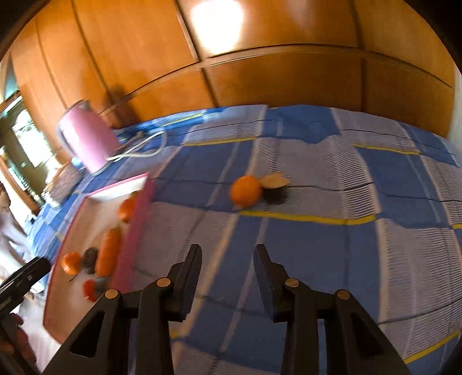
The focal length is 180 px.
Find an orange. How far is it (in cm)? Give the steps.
Pixel: (246, 189)
Endpoints: (230, 199), (260, 184)
Apparent size = √((260 - 230)² + (199 - 184)²) = 34 px
Physical size ≈ 3.9 cm
Distance = focal length × physical size / apparent size = 180 × 3.9 / 34 = 20.6 cm
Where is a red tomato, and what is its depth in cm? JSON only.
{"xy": [89, 285], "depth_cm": 14.4}
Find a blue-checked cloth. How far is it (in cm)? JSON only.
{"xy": [369, 220], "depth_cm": 14.6}
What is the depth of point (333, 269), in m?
0.136
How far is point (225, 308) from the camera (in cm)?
13.9
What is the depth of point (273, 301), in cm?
6.9
